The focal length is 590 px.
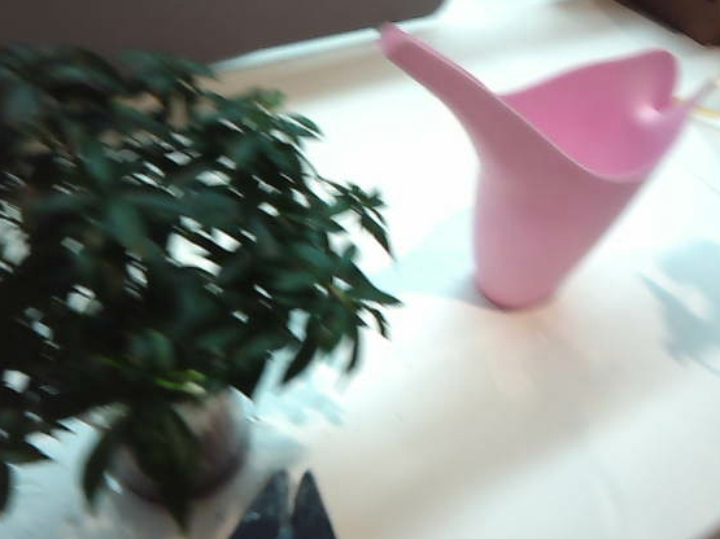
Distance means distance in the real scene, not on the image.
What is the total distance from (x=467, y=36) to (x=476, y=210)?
514mm

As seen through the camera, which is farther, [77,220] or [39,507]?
[39,507]

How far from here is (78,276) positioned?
0.620ft

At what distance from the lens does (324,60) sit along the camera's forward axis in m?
0.830

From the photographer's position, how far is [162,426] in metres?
0.170

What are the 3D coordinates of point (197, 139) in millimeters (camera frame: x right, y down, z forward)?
(-66, -53, 238)

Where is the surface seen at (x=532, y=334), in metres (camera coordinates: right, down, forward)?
(0.161, 0.061, 0.555)

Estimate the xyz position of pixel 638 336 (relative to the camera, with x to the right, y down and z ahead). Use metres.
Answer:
(0.262, 0.063, 0.563)

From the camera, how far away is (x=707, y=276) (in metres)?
0.619

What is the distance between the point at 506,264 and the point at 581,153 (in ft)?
0.374

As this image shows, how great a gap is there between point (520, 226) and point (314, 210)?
0.818 feet

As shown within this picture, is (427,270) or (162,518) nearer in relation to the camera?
(162,518)

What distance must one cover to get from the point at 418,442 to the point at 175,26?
549 millimetres

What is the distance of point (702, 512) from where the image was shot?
46.0cm

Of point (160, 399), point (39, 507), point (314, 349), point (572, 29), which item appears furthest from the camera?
point (572, 29)

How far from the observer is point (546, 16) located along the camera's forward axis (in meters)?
0.965

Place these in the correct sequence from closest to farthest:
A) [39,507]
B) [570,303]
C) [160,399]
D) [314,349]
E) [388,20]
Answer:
[160,399] < [314,349] < [39,507] < [570,303] < [388,20]

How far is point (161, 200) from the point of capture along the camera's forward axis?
19.5 centimetres

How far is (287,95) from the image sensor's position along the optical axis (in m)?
0.769

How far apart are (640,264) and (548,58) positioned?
40.2cm

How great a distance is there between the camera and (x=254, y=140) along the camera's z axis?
23.3cm

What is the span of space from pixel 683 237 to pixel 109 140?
0.623 m

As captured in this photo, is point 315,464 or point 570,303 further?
point 570,303
